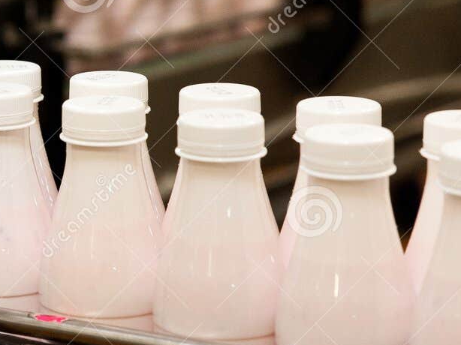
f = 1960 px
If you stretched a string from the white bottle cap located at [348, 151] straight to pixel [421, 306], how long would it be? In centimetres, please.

approx 7.2 centimetres

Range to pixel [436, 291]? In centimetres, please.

82.3 centimetres or so.

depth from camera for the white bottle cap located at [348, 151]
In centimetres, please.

83.7 centimetres.

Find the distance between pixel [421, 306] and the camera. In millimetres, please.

I'd say 829 millimetres.

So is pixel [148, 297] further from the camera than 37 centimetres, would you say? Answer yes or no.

Yes.

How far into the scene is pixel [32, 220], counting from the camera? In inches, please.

Roughly 36.1 inches from the viewpoint.

